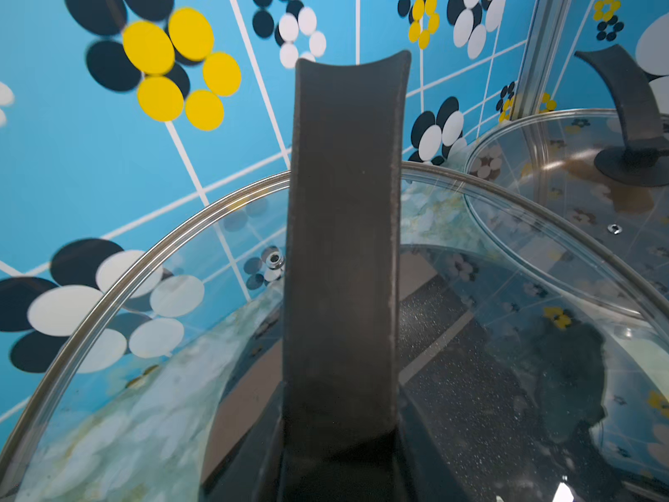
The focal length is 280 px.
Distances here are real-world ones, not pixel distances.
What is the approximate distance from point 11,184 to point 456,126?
1.888 ft

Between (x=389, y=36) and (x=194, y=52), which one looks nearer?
(x=194, y=52)

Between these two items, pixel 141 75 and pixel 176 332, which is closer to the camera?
pixel 141 75

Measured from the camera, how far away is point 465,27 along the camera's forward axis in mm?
395

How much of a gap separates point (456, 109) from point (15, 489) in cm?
60.1

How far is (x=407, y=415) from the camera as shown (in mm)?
79

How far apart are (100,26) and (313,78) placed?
0.725ft

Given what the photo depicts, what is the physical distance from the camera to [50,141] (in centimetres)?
21.1

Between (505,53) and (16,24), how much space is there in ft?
2.025

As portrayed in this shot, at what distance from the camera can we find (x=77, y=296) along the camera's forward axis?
279 millimetres

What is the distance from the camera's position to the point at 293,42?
27.5 cm

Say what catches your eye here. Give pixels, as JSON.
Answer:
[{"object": "glass", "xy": [136, 347]}]

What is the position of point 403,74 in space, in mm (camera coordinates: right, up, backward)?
(21, 51, -85)

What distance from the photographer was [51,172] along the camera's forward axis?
0.723ft

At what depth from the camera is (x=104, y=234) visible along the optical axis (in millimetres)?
265

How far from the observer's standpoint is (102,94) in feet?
0.702

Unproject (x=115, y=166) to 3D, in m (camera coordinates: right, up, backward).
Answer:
(-0.193, 0.071, -0.243)

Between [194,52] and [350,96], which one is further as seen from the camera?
[194,52]
